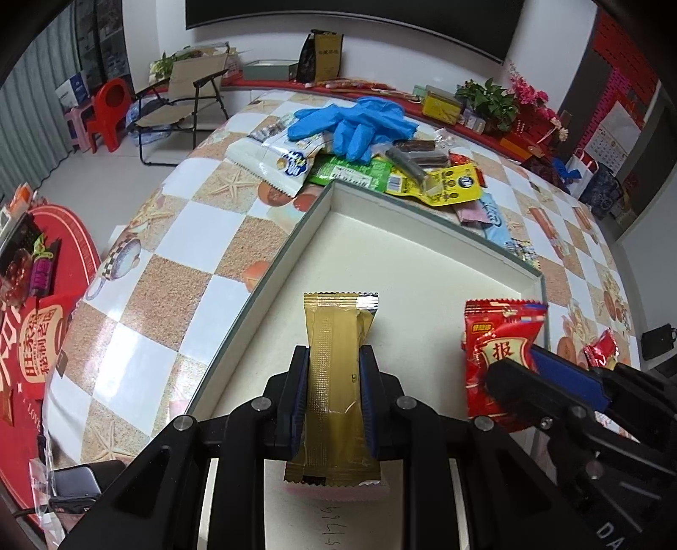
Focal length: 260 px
closest to lens, the spot at pixel 464,209 or the spot at pixel 115,323 = the spot at pixel 115,323
closest to lens, the spot at pixel 370,242 or the spot at pixel 547,202 = the spot at pixel 370,242
closest to lens, the spot at pixel 122,277 or the spot at pixel 524,337 = the spot at pixel 524,337
true distance the spot at pixel 370,242 to the spot at pixel 227,193 = 142 mm
depth of the spot at pixel 227,193 = 222 mm
spatial distance the spot at pixel 547,202 to the spot at pixel 524,337 = 382 mm
